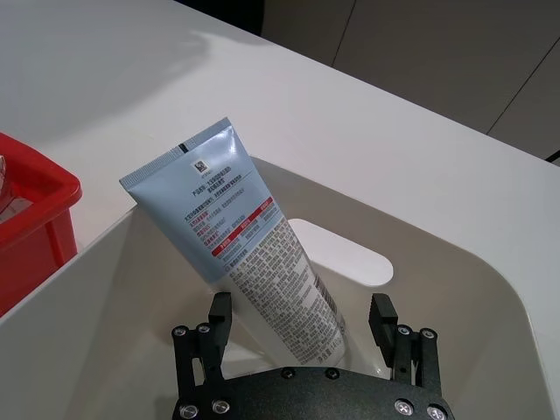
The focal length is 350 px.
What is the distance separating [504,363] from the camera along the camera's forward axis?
0.190 m

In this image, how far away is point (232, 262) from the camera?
16.1 cm

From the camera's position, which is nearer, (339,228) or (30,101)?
(339,228)

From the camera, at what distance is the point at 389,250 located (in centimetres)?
23.5

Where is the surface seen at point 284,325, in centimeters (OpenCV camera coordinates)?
(0.2, 6.0, 18.0)

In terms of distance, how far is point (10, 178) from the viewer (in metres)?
0.234

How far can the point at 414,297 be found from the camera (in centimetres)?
25.2

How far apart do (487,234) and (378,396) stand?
16.35 inches

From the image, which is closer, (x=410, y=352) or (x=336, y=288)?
(x=410, y=352)

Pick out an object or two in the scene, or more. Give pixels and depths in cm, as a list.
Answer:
- pale blue tube [255, 272]: 16.6 cm

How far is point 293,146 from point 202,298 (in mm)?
278

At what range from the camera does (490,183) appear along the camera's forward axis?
1.755 feet

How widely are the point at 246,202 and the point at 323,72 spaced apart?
584mm

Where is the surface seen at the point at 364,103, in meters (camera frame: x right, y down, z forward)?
(0.149, -0.195, 0.619)

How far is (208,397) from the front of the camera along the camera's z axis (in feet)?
0.340

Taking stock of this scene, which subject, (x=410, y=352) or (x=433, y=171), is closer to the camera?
(x=410, y=352)

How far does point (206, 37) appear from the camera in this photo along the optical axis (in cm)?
66.1

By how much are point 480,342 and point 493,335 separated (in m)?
0.011
